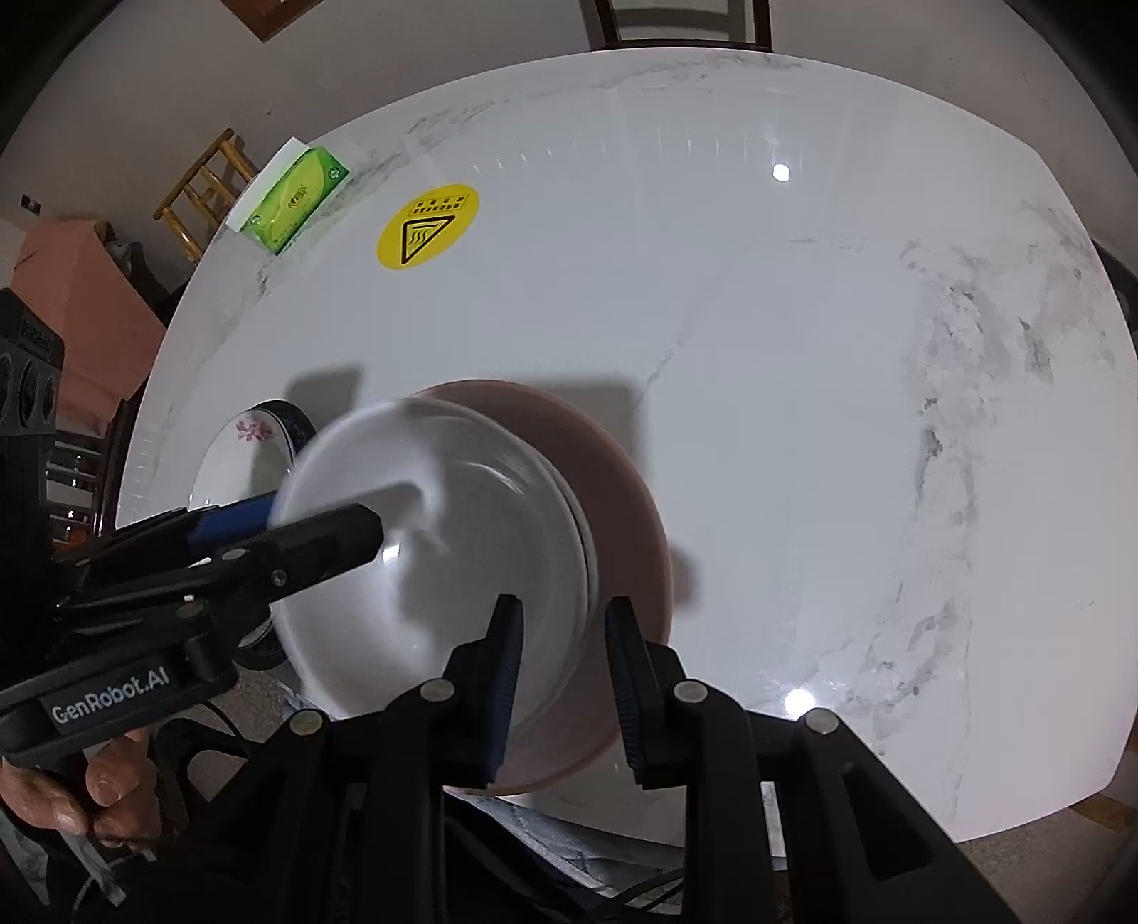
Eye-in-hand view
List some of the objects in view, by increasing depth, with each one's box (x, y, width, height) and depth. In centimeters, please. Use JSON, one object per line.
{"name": "pink plate", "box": [420, 380, 252, 415], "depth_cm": 12.9}
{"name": "green tissue pack", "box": [227, 139, 122, 115], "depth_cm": 33.2}

